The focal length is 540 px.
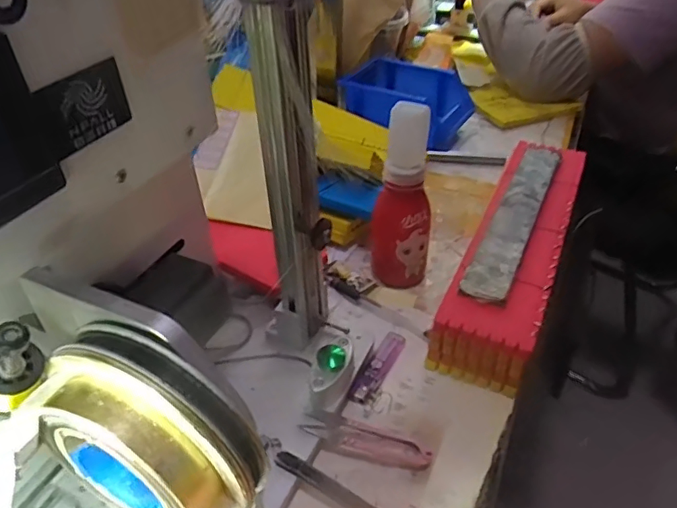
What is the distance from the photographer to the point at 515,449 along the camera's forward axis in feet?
3.611

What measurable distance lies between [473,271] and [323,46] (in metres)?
0.463

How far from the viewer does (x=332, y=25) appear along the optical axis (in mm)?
771

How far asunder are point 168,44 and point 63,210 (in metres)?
0.133

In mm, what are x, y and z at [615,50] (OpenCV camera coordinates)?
(433, -318, 843)

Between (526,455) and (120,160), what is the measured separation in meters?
1.023

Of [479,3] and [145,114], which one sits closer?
[145,114]

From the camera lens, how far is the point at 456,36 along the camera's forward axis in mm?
1102

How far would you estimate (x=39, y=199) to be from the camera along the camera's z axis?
29.3cm

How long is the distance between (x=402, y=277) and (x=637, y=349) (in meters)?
0.902

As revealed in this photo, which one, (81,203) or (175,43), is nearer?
(81,203)

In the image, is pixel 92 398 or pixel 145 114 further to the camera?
pixel 145 114

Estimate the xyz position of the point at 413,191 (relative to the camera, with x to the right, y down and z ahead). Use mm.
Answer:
(71, -59, 511)

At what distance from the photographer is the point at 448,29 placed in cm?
110.9

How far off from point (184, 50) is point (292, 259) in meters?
0.169

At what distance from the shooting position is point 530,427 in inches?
42.93

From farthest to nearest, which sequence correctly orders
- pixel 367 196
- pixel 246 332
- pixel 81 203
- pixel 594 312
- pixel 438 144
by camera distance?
pixel 594 312
pixel 438 144
pixel 367 196
pixel 246 332
pixel 81 203

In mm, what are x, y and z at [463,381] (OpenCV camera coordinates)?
(110, 112, 475)

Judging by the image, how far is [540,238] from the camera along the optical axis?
20.84 inches

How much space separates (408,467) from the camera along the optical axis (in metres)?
0.410

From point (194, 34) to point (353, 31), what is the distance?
1.466ft

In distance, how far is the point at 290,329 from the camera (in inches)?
18.20

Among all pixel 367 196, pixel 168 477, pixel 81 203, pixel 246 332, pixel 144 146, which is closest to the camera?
pixel 168 477
